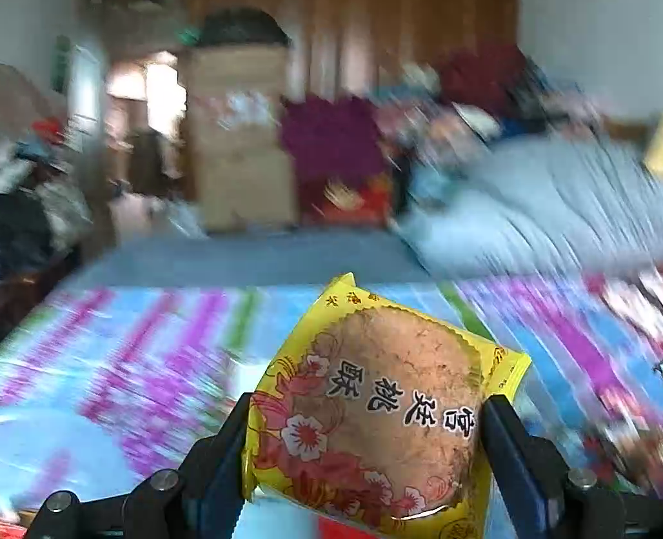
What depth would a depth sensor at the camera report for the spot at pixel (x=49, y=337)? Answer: The depth is 67.8 cm.
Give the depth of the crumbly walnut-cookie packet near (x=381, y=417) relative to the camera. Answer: Somewhere near 9.3 cm.
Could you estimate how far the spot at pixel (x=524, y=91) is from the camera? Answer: Estimated at 153.5 cm.
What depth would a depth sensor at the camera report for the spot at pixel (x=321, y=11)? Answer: 184.9 cm.
